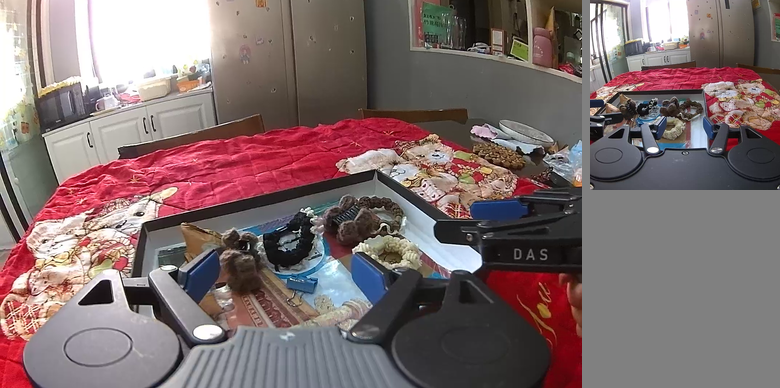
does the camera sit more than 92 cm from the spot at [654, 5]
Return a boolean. True
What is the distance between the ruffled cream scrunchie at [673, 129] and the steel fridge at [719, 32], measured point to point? 139.5 cm.
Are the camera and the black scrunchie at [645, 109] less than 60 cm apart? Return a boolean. True
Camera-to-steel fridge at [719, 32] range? 119.0 cm.
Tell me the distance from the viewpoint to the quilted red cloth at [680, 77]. 54.4 cm.
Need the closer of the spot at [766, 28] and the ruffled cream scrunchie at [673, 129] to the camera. The ruffled cream scrunchie at [673, 129].
